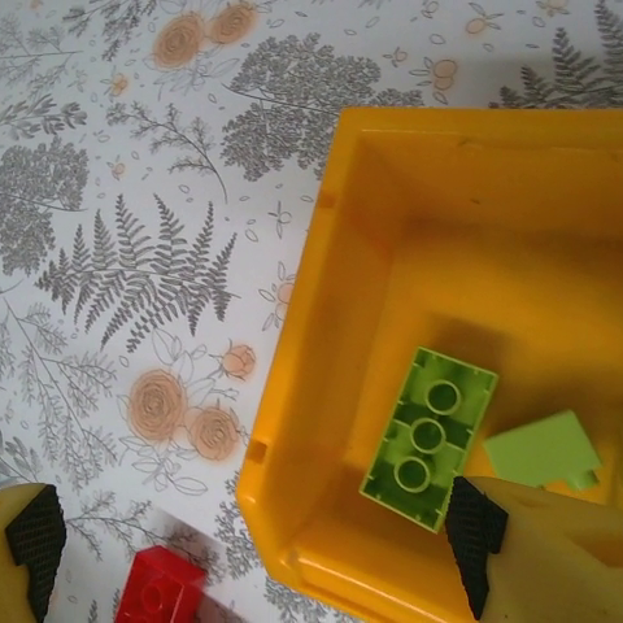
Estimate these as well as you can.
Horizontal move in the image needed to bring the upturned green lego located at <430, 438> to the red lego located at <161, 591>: left.
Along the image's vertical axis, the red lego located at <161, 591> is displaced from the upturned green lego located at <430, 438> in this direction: down.
